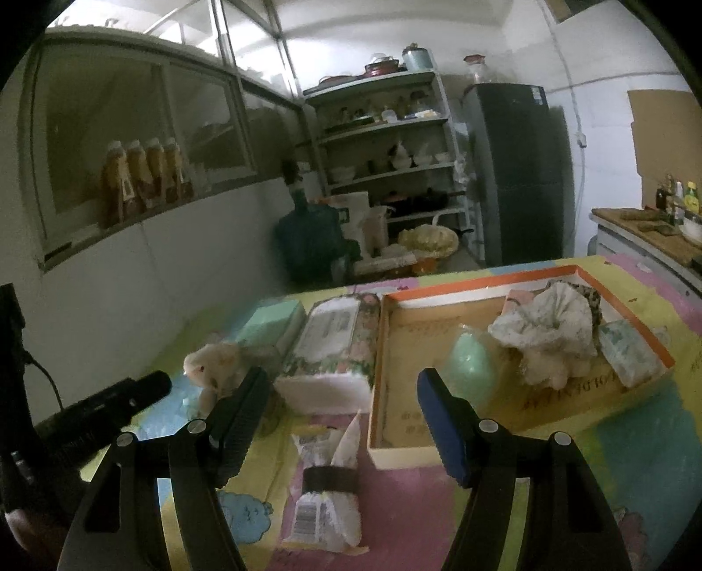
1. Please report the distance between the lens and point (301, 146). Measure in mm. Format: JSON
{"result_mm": 1802}
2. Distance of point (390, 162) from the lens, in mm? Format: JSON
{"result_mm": 1788}
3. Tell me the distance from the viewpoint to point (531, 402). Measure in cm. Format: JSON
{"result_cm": 18.0}
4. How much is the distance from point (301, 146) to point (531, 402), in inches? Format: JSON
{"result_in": 83.1}
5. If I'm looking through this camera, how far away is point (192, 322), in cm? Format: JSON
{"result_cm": 55.5}
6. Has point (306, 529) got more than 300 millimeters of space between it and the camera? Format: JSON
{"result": false}
